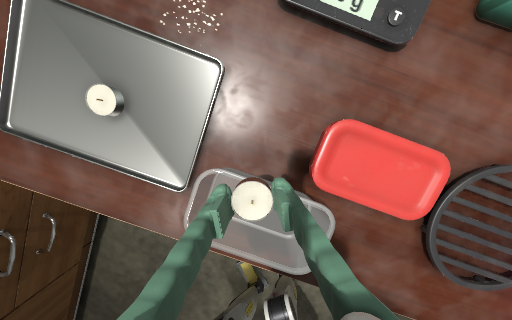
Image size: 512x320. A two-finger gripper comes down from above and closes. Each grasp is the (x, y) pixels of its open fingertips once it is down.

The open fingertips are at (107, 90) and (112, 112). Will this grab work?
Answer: No

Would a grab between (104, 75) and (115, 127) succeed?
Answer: Yes

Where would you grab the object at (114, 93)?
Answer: [[107, 125], [110, 77]]

